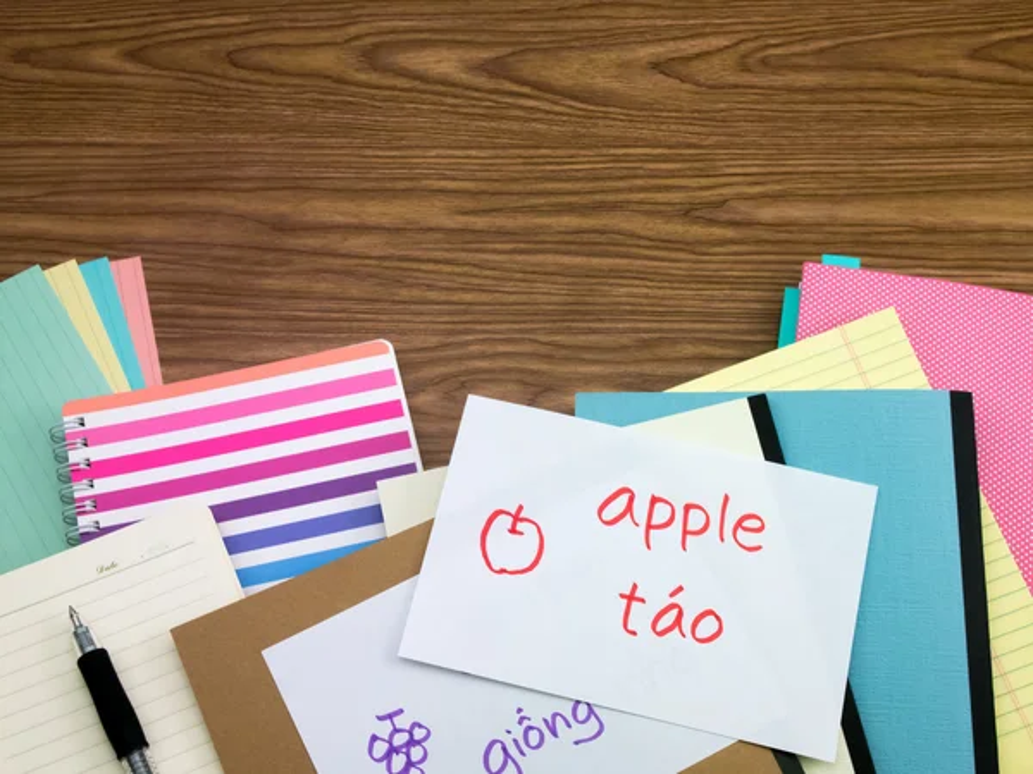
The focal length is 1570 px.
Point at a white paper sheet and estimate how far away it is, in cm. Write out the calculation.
Location: (589, 566)
Endpoints: (438, 525), (851, 632)
Apparent size = sqrt((851 - 438)**2 + (632 - 525)**2) = 427 px
True size ~ 18.4 cm
Depth = focal length * true size / apparent size = 1570 * 18.4 / 427 = 67.7 cm
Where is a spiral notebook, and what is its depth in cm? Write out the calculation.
Location: (248, 458)
Endpoints: (59, 472), (414, 444)
Apparent size = sqrt((414 - 59)**2 + (472 - 444)**2) = 356 px
True size ~ 16.0 cm
Depth = focal length * true size / apparent size = 1570 * 16.0 / 356 = 70.6 cm
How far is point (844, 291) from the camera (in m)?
0.715
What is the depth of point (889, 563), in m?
0.679
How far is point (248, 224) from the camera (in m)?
0.731
